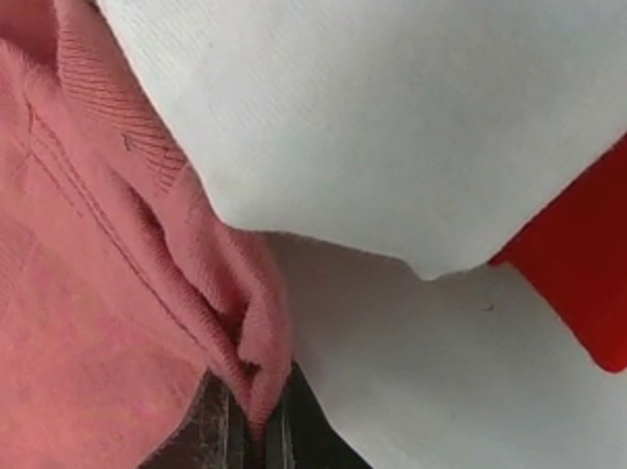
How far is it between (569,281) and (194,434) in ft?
0.188

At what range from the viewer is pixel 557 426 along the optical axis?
13.8 cm

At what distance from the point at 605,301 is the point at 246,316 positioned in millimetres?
54

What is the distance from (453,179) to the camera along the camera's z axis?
93mm

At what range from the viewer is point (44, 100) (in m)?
0.163

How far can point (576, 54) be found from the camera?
86mm

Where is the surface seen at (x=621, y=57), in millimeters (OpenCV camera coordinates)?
(32, -18, 86)

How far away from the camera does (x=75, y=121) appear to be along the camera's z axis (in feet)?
0.497

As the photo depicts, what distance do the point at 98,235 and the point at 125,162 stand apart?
2.4 centimetres

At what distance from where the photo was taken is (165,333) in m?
0.158

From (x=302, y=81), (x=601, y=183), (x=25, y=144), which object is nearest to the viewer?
(x=302, y=81)

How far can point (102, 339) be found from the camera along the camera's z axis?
6.75 inches

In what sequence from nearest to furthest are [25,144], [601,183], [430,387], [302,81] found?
[302,81]
[601,183]
[430,387]
[25,144]

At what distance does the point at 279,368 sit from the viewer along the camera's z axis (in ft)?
0.419

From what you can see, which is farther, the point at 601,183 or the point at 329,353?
the point at 329,353

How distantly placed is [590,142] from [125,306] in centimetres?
10.1

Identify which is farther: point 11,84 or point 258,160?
point 11,84

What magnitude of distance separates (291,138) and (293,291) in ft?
0.244

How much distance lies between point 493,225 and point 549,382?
1.94 inches

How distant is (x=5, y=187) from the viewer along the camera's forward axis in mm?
179

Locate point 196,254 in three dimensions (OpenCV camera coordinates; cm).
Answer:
(-1.9, 0.3, 13.3)

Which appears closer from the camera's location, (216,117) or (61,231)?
(216,117)

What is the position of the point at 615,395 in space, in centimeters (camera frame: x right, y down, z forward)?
(4.9, 2.6, 13.3)
